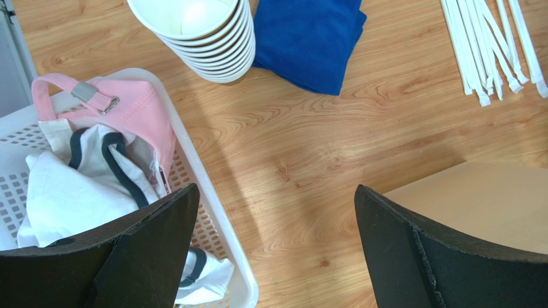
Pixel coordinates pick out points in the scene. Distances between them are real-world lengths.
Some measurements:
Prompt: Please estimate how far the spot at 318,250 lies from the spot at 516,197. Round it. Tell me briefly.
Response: Around 28 centimetres, point to point.

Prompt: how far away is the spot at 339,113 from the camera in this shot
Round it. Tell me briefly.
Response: 46 centimetres.

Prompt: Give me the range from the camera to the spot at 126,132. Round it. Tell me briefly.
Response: Looks like 37 centimetres.

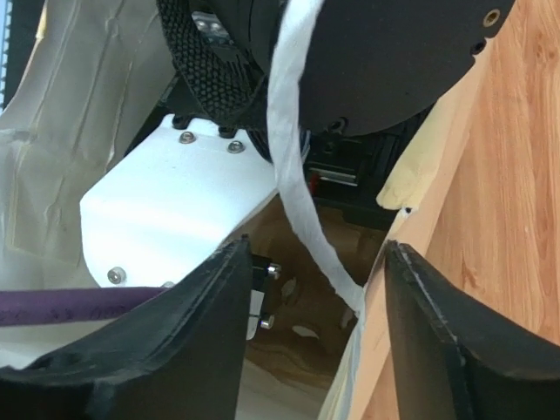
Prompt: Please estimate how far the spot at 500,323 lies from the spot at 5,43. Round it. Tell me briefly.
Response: Around 46 centimetres, point to point.

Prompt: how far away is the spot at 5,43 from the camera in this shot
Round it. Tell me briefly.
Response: 45 centimetres.

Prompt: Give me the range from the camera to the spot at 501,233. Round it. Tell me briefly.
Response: Looks like 43 centimetres.

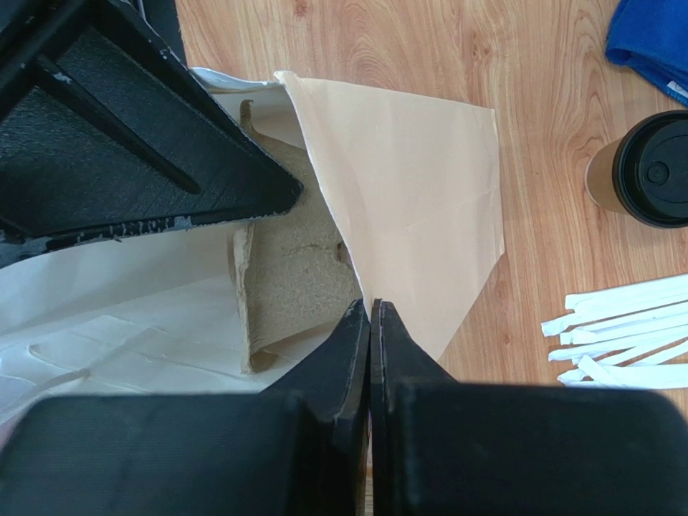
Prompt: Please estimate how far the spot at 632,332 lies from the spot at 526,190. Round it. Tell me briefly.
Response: Around 17 centimetres, point to point.

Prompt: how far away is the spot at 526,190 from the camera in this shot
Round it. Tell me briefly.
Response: 43 centimetres.

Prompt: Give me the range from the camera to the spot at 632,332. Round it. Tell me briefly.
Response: Looks like 43 centimetres.

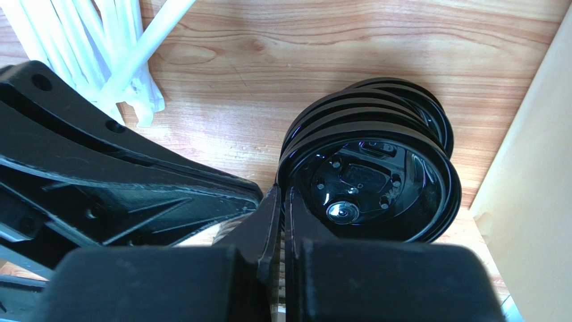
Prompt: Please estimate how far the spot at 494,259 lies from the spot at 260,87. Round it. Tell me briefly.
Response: Around 21 centimetres, point to point.

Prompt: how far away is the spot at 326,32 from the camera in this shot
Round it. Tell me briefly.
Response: 19 centimetres.

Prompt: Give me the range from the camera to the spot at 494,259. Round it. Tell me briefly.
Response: Looks like 21 centimetres.

